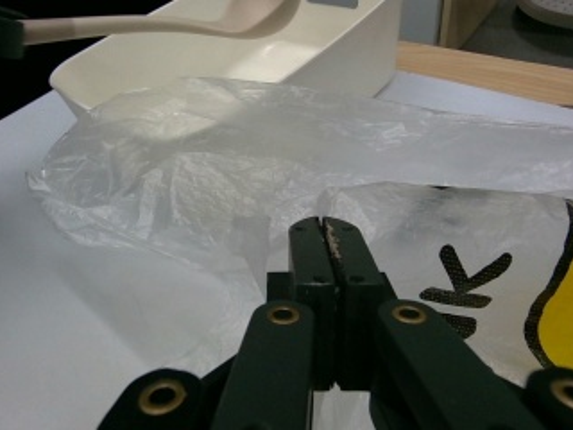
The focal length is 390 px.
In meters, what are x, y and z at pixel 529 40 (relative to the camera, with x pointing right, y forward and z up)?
(0.944, 1.512, 0.680)

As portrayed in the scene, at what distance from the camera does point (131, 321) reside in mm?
258

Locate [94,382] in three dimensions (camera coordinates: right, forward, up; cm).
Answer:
(-11.7, 23.4, -10.2)

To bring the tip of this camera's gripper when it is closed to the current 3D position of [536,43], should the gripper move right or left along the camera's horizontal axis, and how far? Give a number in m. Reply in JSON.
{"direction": "right", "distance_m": 0.947}

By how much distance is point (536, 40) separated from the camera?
1502 millimetres

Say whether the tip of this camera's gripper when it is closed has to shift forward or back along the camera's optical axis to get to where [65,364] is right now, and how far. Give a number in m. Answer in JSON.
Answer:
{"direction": "forward", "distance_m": 0.133}

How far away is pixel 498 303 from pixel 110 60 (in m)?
0.366

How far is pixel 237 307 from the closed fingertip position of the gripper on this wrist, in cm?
15.4

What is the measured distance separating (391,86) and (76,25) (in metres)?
0.275

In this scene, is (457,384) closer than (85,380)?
Yes

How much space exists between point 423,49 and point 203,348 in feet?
1.349

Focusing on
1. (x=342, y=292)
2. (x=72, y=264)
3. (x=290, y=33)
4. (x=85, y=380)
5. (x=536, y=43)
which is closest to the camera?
(x=342, y=292)

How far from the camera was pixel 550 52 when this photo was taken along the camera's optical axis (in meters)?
1.431

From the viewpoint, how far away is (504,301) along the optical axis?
0.120 m

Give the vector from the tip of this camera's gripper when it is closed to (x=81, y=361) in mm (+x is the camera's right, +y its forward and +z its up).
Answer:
(-138, 133, -87)

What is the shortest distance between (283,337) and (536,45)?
183.1 cm

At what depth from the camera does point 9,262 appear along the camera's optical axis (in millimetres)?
314

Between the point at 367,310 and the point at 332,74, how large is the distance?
0.246m

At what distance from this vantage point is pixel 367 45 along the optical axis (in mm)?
310

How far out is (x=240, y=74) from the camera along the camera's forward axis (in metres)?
0.449

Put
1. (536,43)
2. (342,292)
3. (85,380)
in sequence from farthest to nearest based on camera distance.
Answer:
(536,43)
(85,380)
(342,292)

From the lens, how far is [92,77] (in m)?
0.344

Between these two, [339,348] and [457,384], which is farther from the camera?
[339,348]

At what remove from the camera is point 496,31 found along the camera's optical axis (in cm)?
159.1

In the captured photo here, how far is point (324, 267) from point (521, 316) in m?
0.075

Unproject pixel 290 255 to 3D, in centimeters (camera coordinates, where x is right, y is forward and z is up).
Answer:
(0.1, 8.9, -0.9)

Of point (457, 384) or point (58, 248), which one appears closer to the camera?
point (457, 384)
